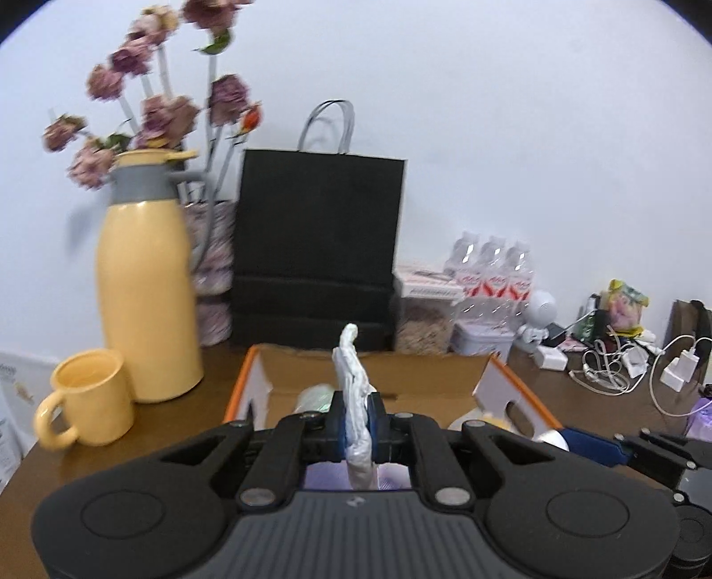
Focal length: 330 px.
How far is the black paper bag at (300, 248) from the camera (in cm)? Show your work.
True size ≈ 25.2 cm
Edge pixels: (232, 245), (395, 254)
Apparent size = √((395 - 232)² + (254 - 245)²) = 163 px
Depth = focal length × true size / apparent size = 330 × 25.2 / 163 = 51.0 cm
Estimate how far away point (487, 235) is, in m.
0.621
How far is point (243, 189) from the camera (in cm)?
45.1
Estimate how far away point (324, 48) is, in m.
0.455
